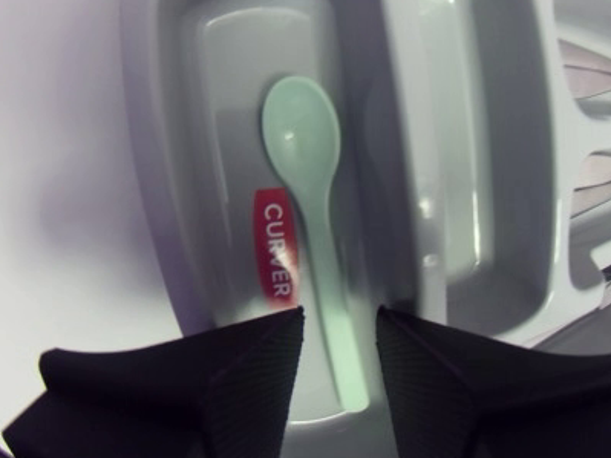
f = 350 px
distance from camera to pixel [496, 179]	0.11 meters
pixel [411, 241] range from camera	0.09 meters
the pale green spoon located at [302, 160] depth (from camera)	0.11 meters
camera-to-pixel [163, 184] distance	0.08 meters
pixel [101, 229] depth from viewpoint	0.11 meters
the pale green spoon located at [302, 160] / pixel [411, 241] distance	0.04 meters
